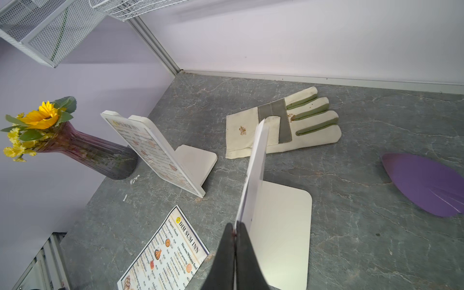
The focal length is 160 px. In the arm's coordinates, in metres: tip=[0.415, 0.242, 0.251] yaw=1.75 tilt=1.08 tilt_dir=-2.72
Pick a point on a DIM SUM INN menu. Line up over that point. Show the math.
DIM SUM INN menu: pixel (166, 264)
Where the gripper would land: (288, 245)
Gap right in the image ≈ -0.258 m
Gap up in the image ≈ -0.033 m
Image right, in the arm's axes = (cos(yaw), sin(yaw)) = (cos(1.75), sin(1.75)) = (-0.178, 0.984)
Image up, in the arm's axes = (-sin(yaw), cos(yaw)) = (-0.984, -0.178)
Move = gap right × image right + gap up × image up = -0.258 × (-0.178, 0.984) + (-0.033) × (-0.984, -0.178) = (0.078, -0.248) m
Target = tip + move = (0.415, 0.242) + (0.078, -0.248) = (0.493, -0.006) m
Distance to move = √(0.078² + (-0.248)²) = 0.260 m
Lined up before moving (within 0.02 m)? 0.260 ≥ 0.02, so no
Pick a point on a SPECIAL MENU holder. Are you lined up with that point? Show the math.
SPECIAL MENU holder: pixel (182, 166)
Where the gripper would land: (288, 245)
Gap right in the image ≈ -0.162 m
Gap up in the image ≈ 0.118 m
Image right, in the arm's axes = (cos(yaw), sin(yaw)) = (cos(1.75), sin(1.75)) = (-0.178, 0.984)
Image up, in the arm's axes = (-sin(yaw), cos(yaw)) = (-0.984, -0.178)
Move = gap right × image right + gap up × image up = -0.162 × (-0.178, 0.984) + 0.118 × (-0.984, -0.178) = (-0.087, -0.180) m
Target = tip + move = (0.415, 0.242) + (-0.087, -0.180) = (0.328, 0.062) m
Distance to move = √((-0.087)² + (-0.180)²) = 0.200 m
Lined up (within 0.02 m)? 0.200 ≥ 0.02, so no
